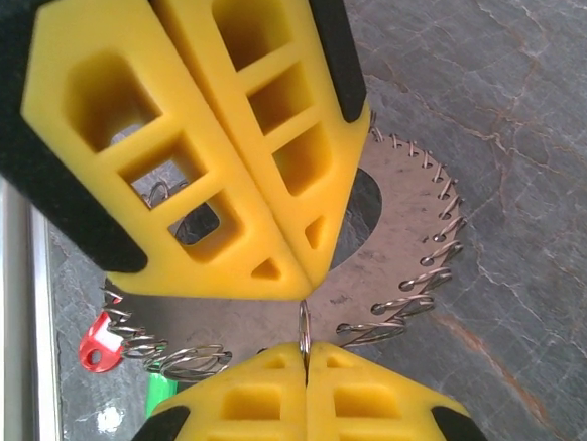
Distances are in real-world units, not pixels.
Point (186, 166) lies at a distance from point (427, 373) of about 15 cm.
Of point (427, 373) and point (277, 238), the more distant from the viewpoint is point (427, 373).
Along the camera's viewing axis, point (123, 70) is 5 cm out.
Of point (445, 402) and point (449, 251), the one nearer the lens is point (445, 402).
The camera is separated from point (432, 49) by 23 cm.
